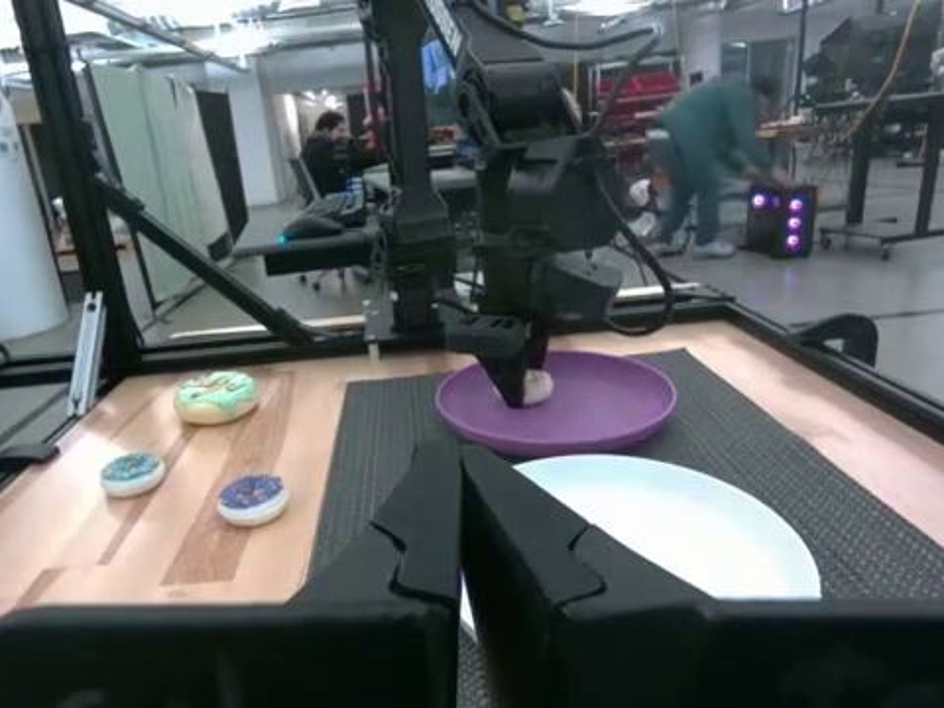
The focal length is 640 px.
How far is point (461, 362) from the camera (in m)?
0.702
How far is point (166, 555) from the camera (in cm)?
41.9
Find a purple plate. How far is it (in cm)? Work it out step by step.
Position in the image: (610, 406)
Edges: (442, 414), (675, 393)
Size in pixels = sqrt((675 - 442)^2 + (414 - 393)^2) = 234 px
Physical size ≈ 18.9 cm
Distance = focal length * physical size / size in pixels = 640 * 18.9 / 234 = 51.7 cm
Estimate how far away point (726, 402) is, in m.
0.540
